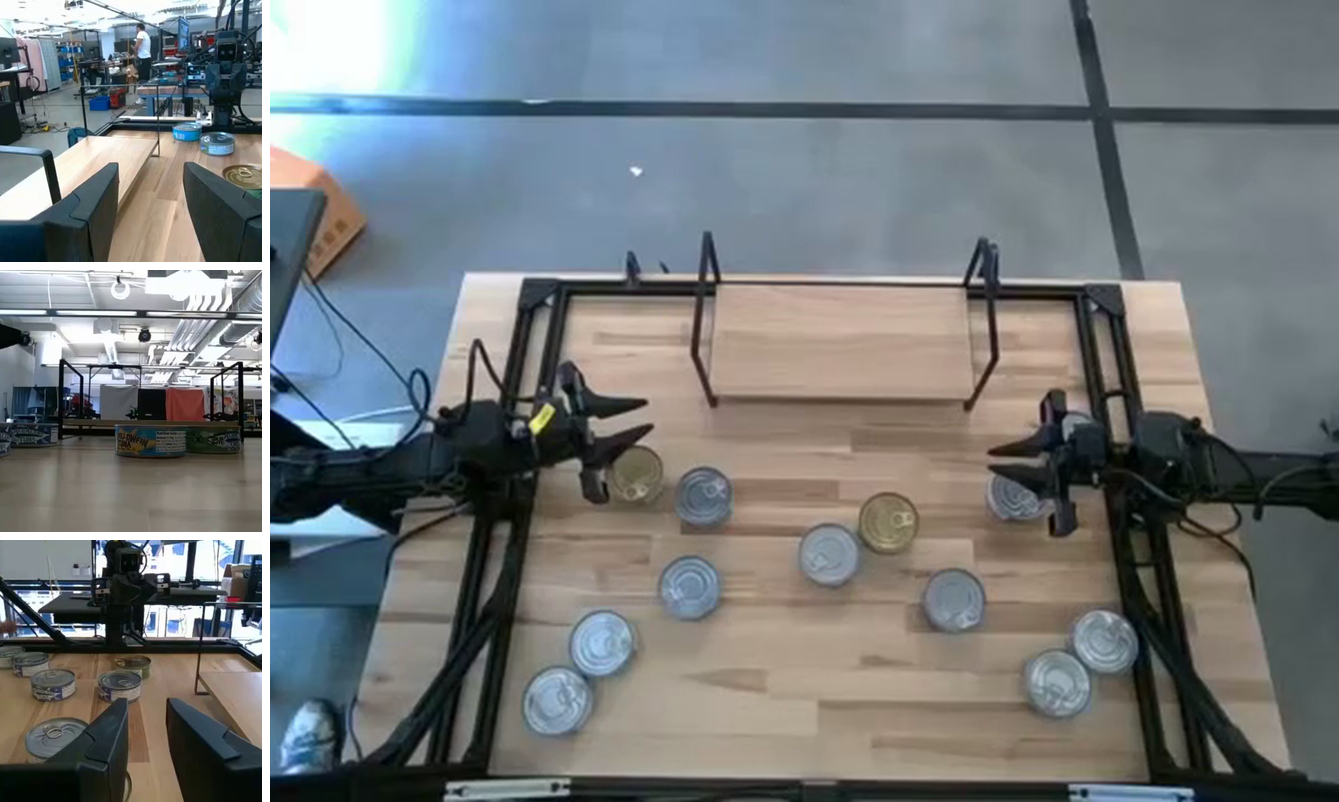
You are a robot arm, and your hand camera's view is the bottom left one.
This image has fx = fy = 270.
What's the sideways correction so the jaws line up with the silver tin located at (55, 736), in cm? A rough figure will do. 10 cm left
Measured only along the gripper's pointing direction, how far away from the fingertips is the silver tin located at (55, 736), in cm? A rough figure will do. 19 cm
